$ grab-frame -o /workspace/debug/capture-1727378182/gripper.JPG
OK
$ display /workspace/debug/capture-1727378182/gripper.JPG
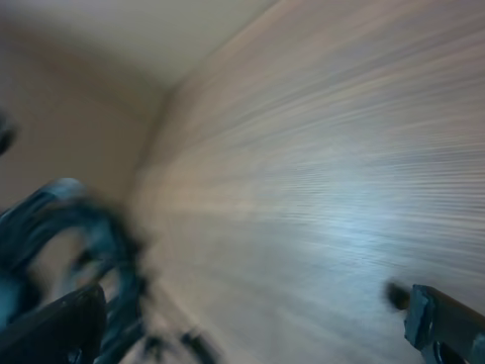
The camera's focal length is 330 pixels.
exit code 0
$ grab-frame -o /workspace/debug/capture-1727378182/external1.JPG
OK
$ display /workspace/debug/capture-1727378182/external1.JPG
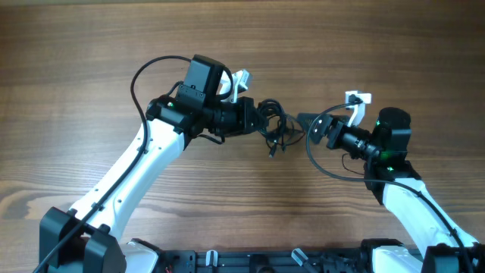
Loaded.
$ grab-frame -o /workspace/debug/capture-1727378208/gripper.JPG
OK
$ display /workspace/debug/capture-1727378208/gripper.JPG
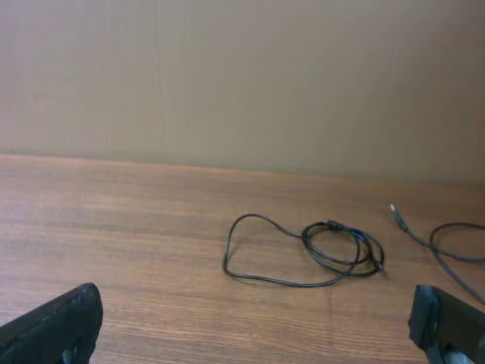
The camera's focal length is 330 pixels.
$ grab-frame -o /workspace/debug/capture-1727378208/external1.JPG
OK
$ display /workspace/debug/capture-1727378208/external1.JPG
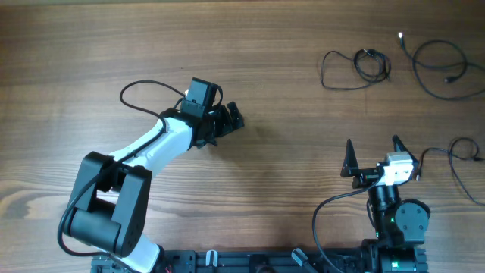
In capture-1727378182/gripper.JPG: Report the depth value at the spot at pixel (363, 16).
The depth is 0.343 metres.
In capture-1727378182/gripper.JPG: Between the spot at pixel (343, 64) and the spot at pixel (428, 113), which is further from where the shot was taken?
The spot at pixel (343, 64) is deeper.
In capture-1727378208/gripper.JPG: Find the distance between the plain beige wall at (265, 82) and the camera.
I'd estimate 0.584 metres.
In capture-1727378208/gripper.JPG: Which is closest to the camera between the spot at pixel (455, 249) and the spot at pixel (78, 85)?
It's the spot at pixel (455, 249).
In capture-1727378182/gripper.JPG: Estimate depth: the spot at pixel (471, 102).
0.210 metres from the camera.
